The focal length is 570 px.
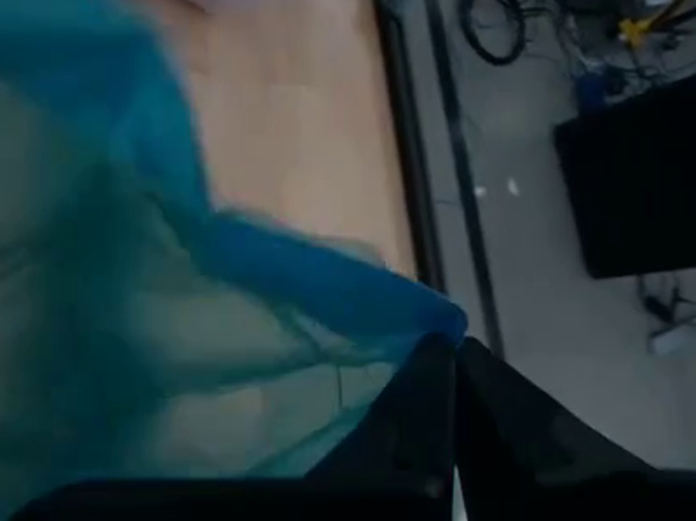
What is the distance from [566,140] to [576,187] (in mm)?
192

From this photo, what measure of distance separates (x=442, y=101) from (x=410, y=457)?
186.2 cm

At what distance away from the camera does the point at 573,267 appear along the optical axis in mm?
2098

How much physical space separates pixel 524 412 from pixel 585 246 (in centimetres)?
226.6

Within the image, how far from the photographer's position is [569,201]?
215.8 cm

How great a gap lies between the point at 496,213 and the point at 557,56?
90.4 centimetres

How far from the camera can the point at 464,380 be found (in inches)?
3.14

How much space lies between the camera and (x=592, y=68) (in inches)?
92.08

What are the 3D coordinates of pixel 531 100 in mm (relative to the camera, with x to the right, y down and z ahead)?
(725, -633, 2114)

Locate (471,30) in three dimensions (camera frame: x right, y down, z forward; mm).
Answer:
(449, -830, 1947)

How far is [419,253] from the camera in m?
0.57

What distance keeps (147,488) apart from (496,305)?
1.84m

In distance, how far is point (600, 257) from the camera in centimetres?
208.9

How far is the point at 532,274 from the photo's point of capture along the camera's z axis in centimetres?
193.8

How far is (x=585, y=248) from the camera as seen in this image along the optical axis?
213.2cm

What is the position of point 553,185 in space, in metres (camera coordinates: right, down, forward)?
(0.816, -0.296, 2.114)

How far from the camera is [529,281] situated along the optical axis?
1.92 m
